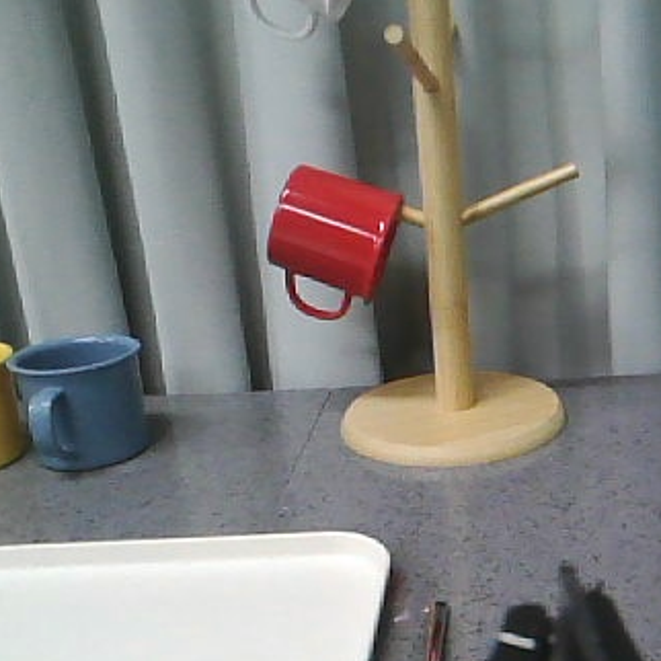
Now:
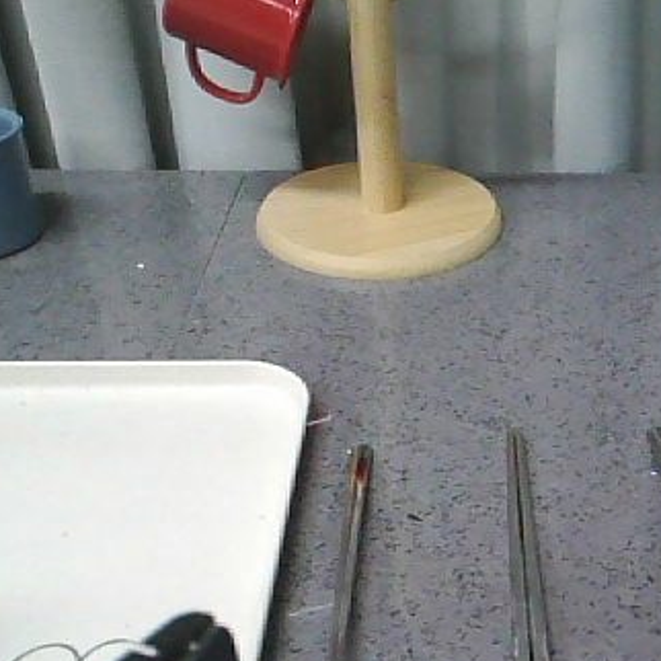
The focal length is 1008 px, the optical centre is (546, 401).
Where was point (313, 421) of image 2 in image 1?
[392, 584]
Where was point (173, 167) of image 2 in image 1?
[267, 388]
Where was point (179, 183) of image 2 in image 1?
[272, 400]
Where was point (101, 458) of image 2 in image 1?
[198, 621]
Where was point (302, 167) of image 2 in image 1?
[382, 381]
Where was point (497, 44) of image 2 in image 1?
[556, 265]
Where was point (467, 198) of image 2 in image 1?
[532, 396]
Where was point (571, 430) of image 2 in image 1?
[639, 583]
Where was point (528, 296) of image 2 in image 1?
[593, 474]
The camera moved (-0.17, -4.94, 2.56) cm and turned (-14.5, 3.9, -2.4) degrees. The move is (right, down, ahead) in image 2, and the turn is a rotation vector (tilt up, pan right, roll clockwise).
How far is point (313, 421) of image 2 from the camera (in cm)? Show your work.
Same point in image 1: (392, 584)
Lens distortion: small
Corrected for the turn = (392, 584) rotated by (14.5, -3.9, 2.4) degrees = (321, 319)
Disparity in y = 319 - 421 = -102 px
Pixels from centre = 319 - 401 = -82 px
Depth = (focal length * move down - pixels from centre * move ahead) / disparity = (1008 * (-4.94) - (-82) * 2.56) / (-102) = (-4979.52 - (-209.92)) / (-102) = -4769.6 / (-102) = 46.8 cm
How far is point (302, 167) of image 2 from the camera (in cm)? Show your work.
Same point in image 1: (382, 381)
Lens distortion: small
Corrected for the turn = (382, 381) rotated by (14.5, -3.9, 2.4) degrees = (309, 108)
Disparity in y = 108 - 167 = -59 px
Pixels from centre = 108 - 401 = -293 px
Depth = (focal length * move down - pixels from centre * move ahead) / disparity = (1008 * (-4.94) - (-293) * 2.56) / (-59) = (-4979.52 - (-750.08)) / (-59) = -4229.44 / (-59) = 71.7 cm
